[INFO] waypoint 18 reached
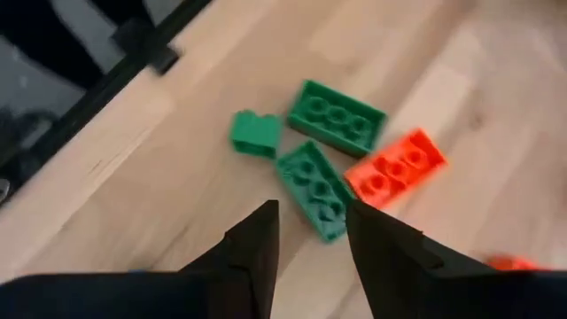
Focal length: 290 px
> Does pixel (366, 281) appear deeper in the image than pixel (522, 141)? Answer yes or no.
No.
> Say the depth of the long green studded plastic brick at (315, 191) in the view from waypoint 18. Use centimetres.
19.4 centimeters or so.
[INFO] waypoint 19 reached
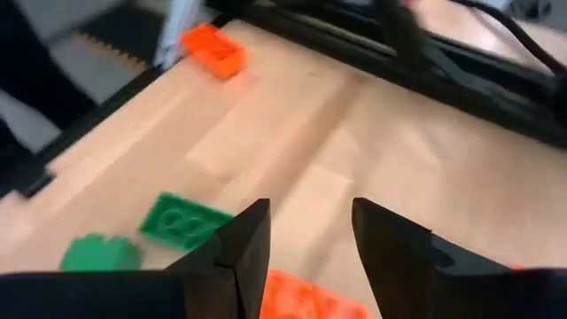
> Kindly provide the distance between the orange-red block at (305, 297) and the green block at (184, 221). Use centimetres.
Just about 9.1 centimeters.
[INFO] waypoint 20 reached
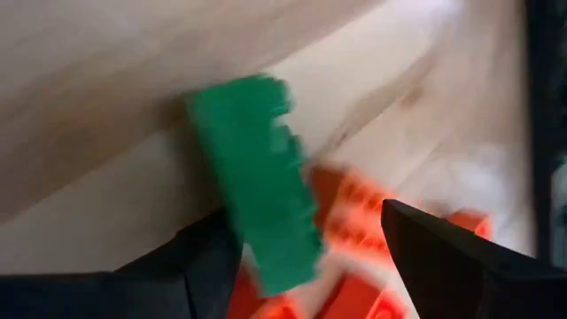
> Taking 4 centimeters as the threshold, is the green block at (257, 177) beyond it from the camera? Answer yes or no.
Yes.
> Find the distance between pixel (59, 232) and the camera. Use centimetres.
Approximately 7.6 centimeters.
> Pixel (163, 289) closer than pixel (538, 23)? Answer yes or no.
Yes.
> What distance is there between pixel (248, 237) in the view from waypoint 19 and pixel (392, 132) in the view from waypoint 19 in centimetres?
approx 22.2 centimeters
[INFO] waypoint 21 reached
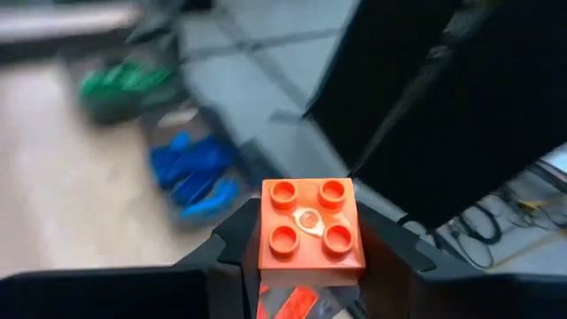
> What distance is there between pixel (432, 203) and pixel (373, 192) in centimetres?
Roughly 32.5 centimeters.
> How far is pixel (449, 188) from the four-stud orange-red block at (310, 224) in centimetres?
About 154.5 centimeters apart.
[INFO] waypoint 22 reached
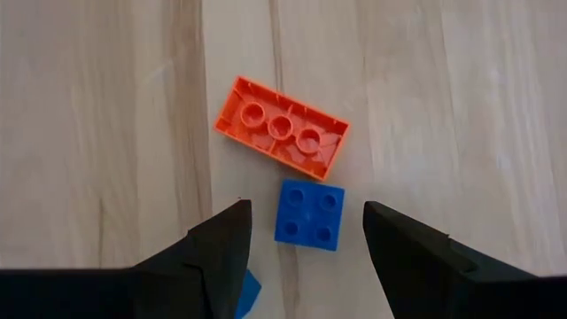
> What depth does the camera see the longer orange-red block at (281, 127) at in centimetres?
It's roughly 15.1 centimeters from the lens.
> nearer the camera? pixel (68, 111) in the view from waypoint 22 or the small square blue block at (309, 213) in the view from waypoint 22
The small square blue block at (309, 213) in the view from waypoint 22 is closer to the camera.
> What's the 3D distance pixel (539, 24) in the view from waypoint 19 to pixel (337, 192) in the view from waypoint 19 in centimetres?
Around 35.3 centimeters.
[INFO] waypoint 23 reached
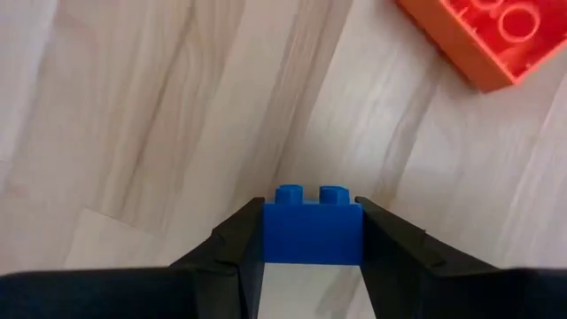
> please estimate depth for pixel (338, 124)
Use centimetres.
13.0 centimeters or so.
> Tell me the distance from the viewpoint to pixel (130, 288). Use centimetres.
Estimated at 3.6 centimeters.
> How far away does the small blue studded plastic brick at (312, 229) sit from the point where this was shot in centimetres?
The depth is 8.9 centimeters.
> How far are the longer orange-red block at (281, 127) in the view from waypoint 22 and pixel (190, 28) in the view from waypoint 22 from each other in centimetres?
About 9.1 centimeters, straight-line.
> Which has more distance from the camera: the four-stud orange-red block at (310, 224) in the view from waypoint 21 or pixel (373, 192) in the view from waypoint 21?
Looks like pixel (373, 192) in the view from waypoint 21.
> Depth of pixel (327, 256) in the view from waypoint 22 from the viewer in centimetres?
Roughly 16.1 centimeters.
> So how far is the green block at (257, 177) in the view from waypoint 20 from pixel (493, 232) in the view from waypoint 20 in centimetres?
~25.2 centimeters
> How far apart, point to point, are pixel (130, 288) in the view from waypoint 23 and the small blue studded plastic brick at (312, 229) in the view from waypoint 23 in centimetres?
Close to 6.0 centimeters.
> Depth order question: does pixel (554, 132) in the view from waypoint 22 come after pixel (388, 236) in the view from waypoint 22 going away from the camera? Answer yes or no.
Yes.
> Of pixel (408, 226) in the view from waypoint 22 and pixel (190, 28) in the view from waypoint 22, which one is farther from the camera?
Pixel (190, 28) in the view from waypoint 22 is more distant.
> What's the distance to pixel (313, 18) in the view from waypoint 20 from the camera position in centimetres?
Pixel (313, 18) in the view from waypoint 20 sits about 10.5 centimeters away.
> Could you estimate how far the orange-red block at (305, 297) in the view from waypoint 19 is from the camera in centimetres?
It's about 17.3 centimeters away.
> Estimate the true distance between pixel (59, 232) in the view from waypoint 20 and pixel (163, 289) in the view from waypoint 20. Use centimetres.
I get 4.3 centimeters.
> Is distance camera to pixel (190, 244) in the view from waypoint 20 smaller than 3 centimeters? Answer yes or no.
No.
